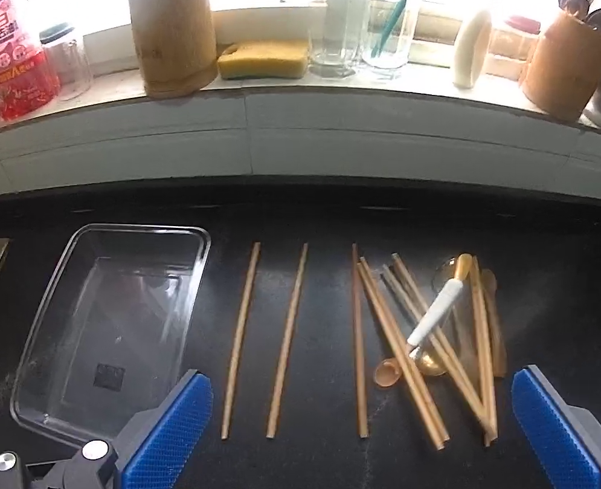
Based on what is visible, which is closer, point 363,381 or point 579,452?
point 579,452

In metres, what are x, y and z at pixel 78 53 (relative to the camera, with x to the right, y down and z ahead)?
(-0.310, -0.256, 0.388)

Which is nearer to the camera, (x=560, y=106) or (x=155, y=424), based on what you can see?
(x=155, y=424)

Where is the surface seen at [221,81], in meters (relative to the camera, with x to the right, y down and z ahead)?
(-0.098, -0.192, 0.404)

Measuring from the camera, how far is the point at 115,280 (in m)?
0.436

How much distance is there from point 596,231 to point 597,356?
0.251m

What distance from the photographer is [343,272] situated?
44.1 cm

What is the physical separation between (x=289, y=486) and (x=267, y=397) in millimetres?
92

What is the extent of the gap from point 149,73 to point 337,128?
235mm

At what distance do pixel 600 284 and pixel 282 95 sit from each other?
20.18 inches

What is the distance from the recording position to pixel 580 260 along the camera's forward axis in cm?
44.4

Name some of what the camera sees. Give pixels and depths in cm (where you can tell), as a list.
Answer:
- black counter (327, 478): 29.3 cm
- empty bamboo holder (170, 31): 32.8 cm
- clear plastic tray (115, 321)
- white-handled spoon (435, 318): 36.9 cm

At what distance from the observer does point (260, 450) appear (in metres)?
0.313

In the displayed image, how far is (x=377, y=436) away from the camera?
317 mm

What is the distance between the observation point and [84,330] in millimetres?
392

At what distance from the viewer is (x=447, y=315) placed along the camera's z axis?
386 mm

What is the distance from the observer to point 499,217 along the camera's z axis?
497 mm

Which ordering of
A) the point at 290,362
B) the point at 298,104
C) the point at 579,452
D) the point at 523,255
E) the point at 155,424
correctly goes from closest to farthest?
the point at 579,452
the point at 155,424
the point at 290,362
the point at 298,104
the point at 523,255
